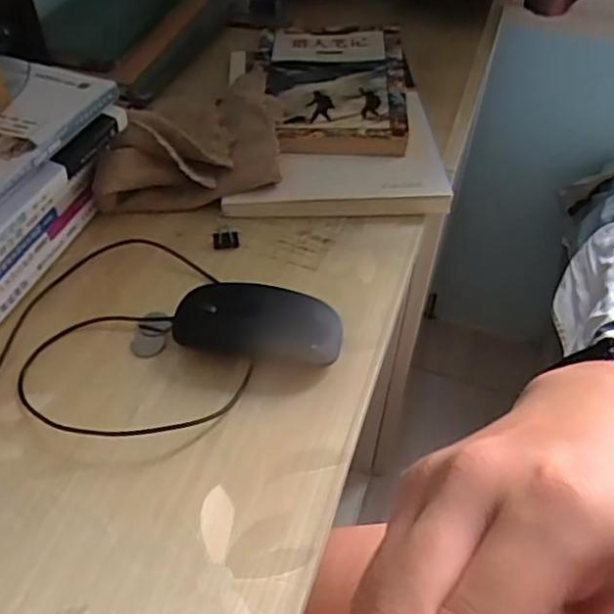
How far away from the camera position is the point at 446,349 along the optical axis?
135.4 centimetres

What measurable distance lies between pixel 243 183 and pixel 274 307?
0.447 ft

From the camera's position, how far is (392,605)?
0.515ft

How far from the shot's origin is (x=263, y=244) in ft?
1.657

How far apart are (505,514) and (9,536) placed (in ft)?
0.915

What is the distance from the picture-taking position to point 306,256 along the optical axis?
0.498 meters

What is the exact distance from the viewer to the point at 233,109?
578mm

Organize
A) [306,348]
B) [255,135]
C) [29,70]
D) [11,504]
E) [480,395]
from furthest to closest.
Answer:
1. [480,395]
2. [255,135]
3. [29,70]
4. [306,348]
5. [11,504]

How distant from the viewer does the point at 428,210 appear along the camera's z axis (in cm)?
53.0

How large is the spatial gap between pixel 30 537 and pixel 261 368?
160mm

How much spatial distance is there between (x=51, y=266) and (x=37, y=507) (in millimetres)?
190

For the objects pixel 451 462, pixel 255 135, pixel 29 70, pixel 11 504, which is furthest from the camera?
pixel 255 135

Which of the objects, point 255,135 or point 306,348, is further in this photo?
point 255,135

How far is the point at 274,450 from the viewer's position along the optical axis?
37.9 cm

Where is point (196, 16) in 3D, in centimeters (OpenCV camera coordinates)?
(-13.5, -35.5, 77.0)

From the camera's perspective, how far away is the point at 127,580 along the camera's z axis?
0.326m

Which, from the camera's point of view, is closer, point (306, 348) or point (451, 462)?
point (451, 462)

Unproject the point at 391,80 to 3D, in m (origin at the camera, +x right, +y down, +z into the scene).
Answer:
(0.084, -0.225, 0.631)

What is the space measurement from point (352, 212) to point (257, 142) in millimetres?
100

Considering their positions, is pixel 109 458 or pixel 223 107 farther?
pixel 223 107

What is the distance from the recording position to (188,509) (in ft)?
1.163

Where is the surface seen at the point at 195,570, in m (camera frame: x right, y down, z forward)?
(-0.058, 0.137, 0.331)

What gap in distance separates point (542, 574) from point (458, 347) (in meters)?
1.227
